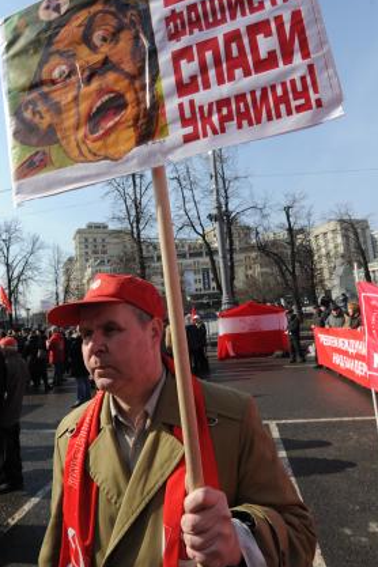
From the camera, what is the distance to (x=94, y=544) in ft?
5.55

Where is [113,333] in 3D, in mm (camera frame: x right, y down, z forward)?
(-290, 191, 1841)

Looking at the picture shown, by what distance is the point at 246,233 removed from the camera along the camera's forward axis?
3399cm

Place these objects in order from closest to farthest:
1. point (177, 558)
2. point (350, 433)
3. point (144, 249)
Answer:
point (177, 558), point (350, 433), point (144, 249)

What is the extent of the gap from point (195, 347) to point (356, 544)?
9.09 m

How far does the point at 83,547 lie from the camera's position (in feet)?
5.52

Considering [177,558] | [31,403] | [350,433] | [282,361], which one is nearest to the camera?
[177,558]

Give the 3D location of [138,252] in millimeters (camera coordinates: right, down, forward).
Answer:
(-3216, -1992, 30028)

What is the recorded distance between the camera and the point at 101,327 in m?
1.86

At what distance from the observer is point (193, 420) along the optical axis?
1286 millimetres

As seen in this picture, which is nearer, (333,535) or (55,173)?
(55,173)

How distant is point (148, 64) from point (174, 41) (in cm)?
11

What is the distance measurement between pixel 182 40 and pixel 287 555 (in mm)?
1608

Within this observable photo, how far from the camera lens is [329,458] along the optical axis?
6.39m

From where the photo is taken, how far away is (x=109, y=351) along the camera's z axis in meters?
1.81

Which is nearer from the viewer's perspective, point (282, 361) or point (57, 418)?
point (57, 418)

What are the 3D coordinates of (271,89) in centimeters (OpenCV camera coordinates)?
(24, -58, 140)

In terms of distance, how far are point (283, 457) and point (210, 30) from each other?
6008 mm

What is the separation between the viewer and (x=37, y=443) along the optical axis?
27.9ft

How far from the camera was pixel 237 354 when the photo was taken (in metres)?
19.3

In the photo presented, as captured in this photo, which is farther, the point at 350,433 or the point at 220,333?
the point at 220,333

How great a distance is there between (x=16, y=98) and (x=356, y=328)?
35.2 ft

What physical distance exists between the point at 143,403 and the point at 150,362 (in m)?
0.16
